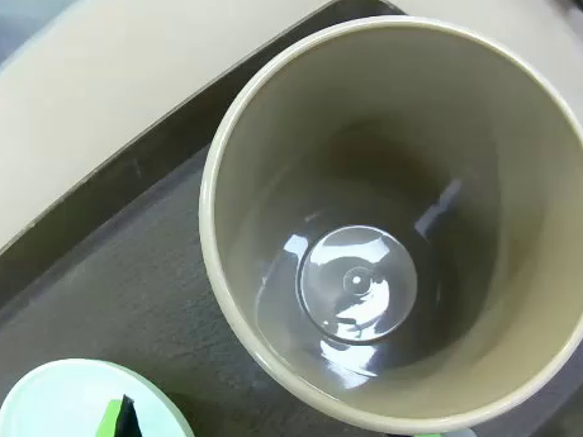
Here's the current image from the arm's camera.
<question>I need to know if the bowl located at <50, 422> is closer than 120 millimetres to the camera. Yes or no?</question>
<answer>no</answer>
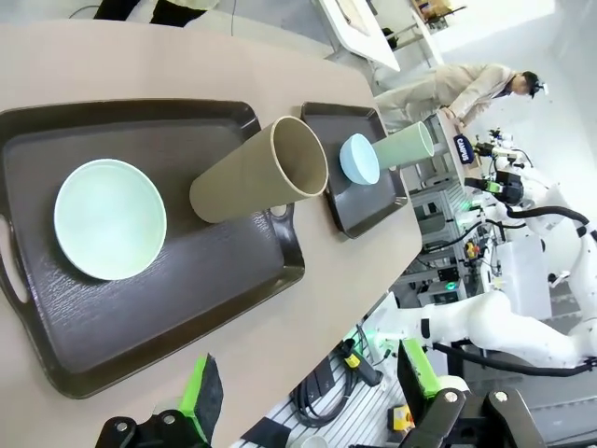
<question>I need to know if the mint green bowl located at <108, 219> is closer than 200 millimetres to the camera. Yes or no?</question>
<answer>no</answer>
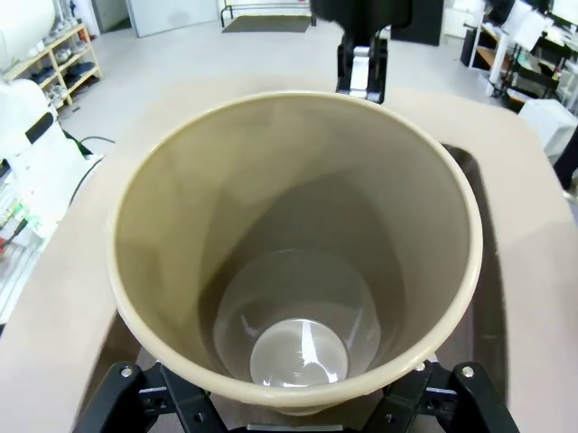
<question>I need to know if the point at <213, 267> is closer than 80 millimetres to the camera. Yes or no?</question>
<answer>no</answer>
